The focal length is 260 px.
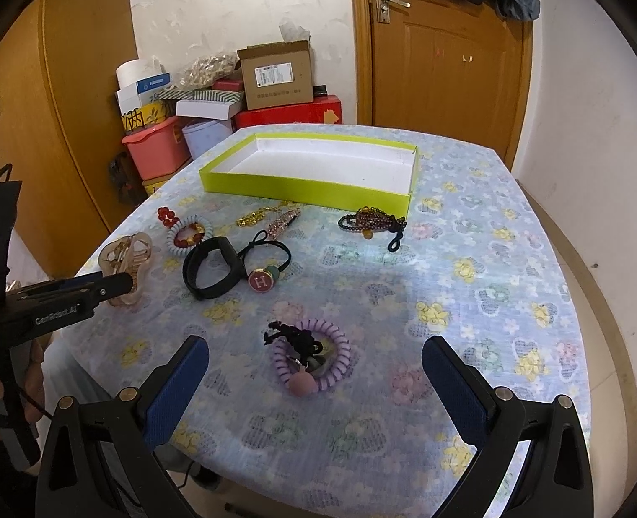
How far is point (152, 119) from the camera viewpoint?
0.691 metres

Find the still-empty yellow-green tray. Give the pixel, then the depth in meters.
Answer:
(311,186), 0.276 meters

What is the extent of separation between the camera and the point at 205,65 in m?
0.618

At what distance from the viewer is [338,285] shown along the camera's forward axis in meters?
0.205

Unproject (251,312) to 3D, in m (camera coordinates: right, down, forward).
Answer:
(-0.052, 0.041, 0.192)

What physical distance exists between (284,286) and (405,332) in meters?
0.102

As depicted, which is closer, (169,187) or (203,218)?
(203,218)

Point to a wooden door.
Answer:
[445, 59]

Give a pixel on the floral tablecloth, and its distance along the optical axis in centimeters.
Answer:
[462,245], 22.9 centimeters

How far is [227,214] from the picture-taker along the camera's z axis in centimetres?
28.8

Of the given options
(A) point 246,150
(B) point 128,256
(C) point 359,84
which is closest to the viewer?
(B) point 128,256

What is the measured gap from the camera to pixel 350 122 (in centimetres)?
102.0

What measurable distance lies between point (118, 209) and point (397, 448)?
3.458 ft

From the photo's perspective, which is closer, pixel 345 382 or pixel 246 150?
pixel 345 382

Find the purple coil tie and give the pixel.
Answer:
(313, 358)

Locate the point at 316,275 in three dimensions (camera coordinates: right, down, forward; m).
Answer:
(-0.002, 0.014, 0.215)

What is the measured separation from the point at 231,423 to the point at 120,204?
0.983 meters

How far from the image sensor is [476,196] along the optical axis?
0.955ft

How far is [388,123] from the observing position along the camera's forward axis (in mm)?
986

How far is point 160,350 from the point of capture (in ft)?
0.548

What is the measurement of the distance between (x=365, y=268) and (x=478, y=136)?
1.254 metres
